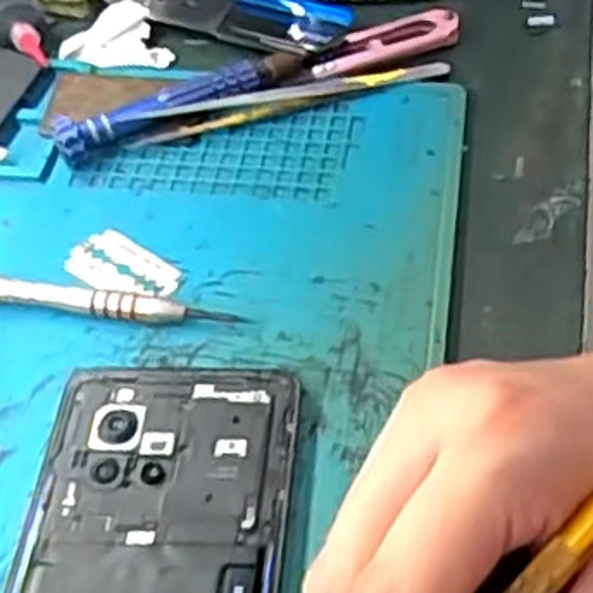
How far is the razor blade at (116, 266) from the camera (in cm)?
35.3
